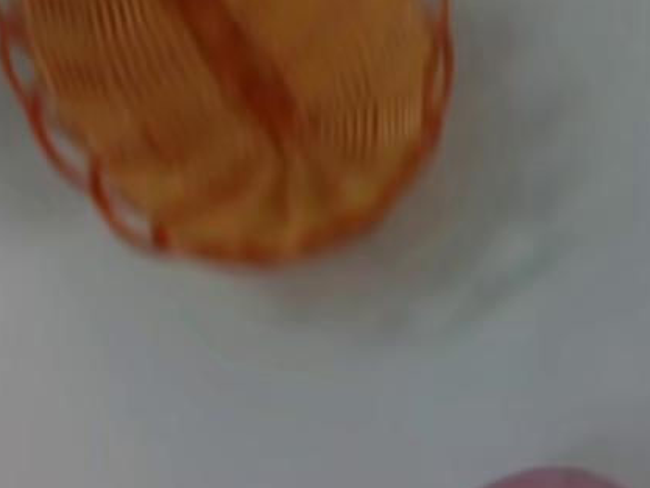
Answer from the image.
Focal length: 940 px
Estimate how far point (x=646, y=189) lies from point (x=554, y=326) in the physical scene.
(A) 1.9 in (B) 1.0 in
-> A
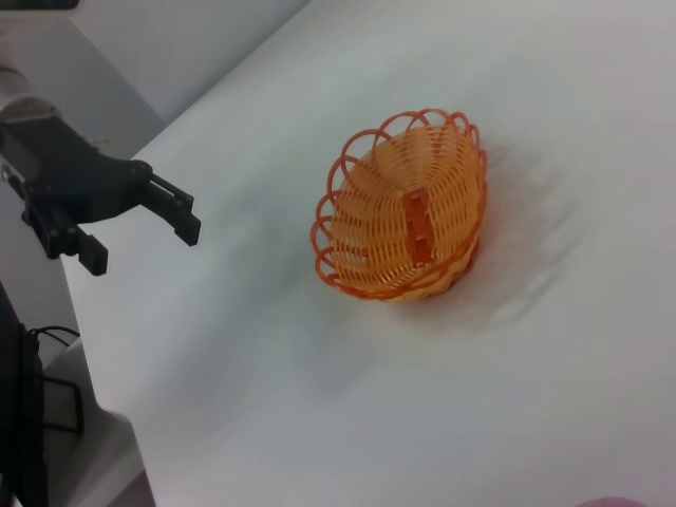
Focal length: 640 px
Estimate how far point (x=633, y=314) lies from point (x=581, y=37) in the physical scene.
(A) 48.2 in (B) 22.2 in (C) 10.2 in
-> C
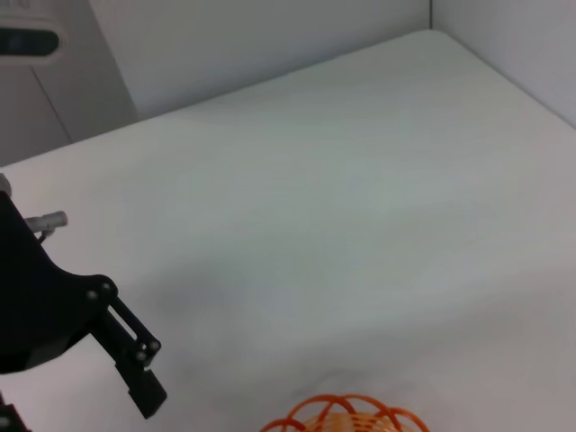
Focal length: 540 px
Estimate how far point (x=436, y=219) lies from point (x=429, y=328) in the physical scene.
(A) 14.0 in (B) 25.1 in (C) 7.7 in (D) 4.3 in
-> D
